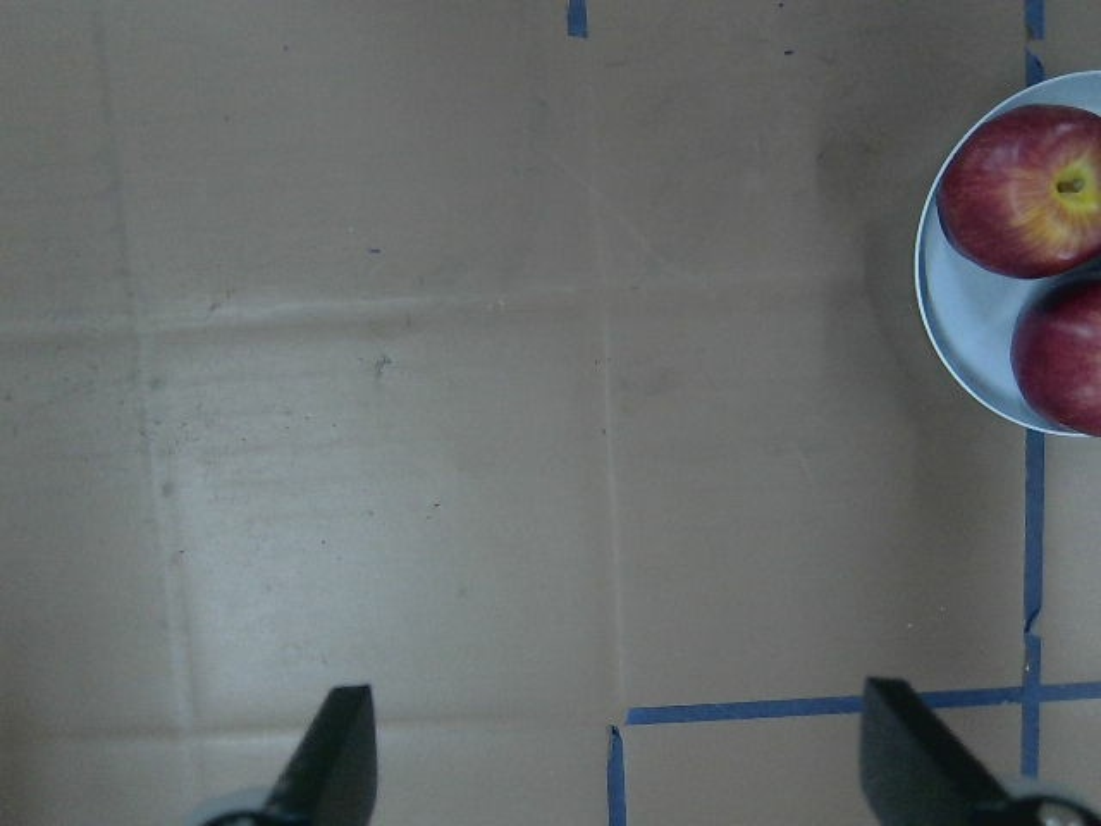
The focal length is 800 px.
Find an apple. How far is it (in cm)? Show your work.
Pixel: (1019, 193)
Opposite edges: (1018, 107), (1018, 277)
Size in the image = 277 - 107 = 170 px
Actual size: about 7.7 cm
Depth = focal length * actual size / size in the image = 800 * 7.7 / 170 = 36.2 cm
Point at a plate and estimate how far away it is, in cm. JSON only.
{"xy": [969, 305], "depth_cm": 41.8}
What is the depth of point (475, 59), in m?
0.418
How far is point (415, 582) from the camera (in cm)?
44.6
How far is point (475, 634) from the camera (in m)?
0.448
